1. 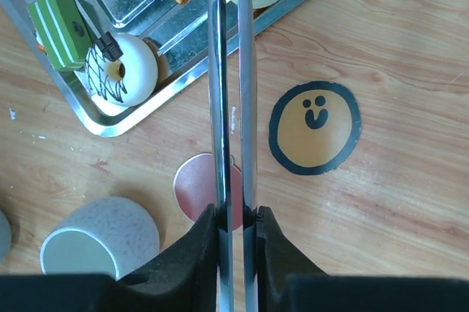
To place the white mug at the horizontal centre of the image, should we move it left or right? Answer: right
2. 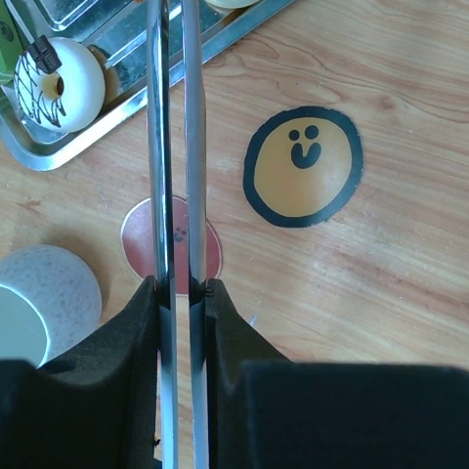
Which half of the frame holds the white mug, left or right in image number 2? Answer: left
